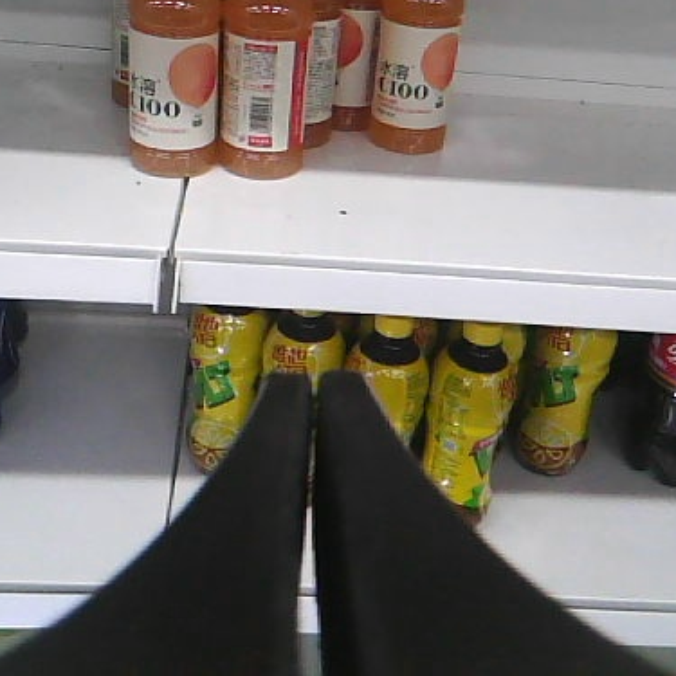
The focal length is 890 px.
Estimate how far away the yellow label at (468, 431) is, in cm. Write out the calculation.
Physical size ≈ 5.6 cm
Edges: (428, 422), (498, 438)
Size in the image = √((498 − 428)² + (438 − 422)²) = 72 px
Distance from the camera = focal length × physical size ÷ size in the image = 890 × 5.6 ÷ 72 = 69.2 cm
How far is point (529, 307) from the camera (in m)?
0.570
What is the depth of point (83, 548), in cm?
71.5
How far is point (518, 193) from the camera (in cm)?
67.5
